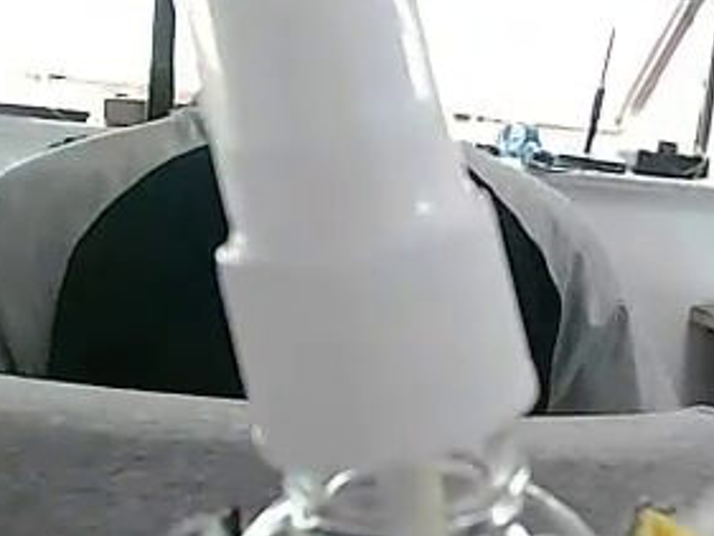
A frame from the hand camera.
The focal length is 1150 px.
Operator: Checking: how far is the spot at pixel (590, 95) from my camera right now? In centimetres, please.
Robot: Somewhere near 246.5 cm.
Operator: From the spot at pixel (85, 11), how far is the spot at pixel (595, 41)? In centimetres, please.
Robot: About 104.9 cm, straight-line.
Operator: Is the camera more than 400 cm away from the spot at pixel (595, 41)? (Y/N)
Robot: N
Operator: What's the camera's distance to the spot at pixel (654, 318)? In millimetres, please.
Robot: I'd estimate 2409 mm.
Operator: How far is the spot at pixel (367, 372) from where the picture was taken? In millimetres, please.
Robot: Its depth is about 115 mm.
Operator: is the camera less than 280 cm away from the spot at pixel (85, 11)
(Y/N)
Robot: Y
